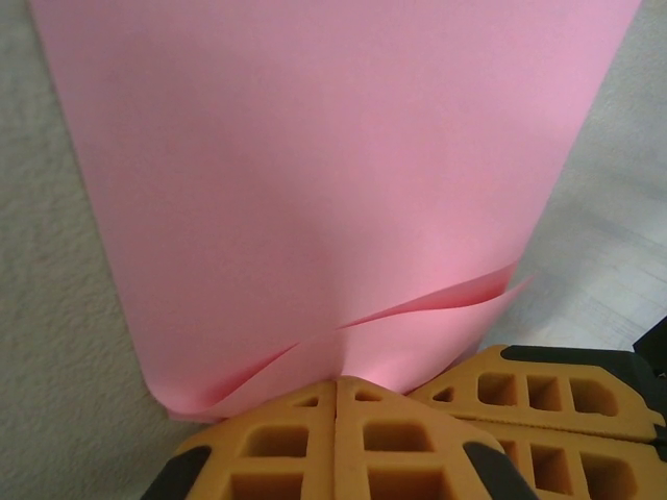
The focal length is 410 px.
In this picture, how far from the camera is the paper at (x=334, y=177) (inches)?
2.4 in
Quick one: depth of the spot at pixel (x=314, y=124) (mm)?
55 mm
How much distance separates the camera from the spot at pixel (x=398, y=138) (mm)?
66 mm
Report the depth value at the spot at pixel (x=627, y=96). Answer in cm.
10.9 cm
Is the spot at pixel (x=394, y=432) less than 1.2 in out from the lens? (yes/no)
no
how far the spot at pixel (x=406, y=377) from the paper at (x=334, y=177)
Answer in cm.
7.2 cm
